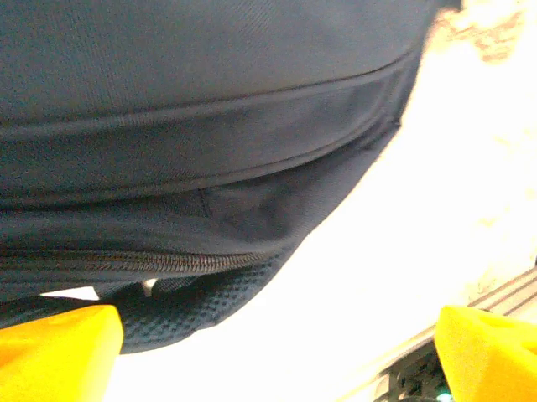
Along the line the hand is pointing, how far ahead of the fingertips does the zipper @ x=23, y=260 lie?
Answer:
approximately 0.015 m
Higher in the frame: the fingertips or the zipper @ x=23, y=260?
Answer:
the zipper @ x=23, y=260
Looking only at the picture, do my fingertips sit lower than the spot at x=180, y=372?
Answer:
no
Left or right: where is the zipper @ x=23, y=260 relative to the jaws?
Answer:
left
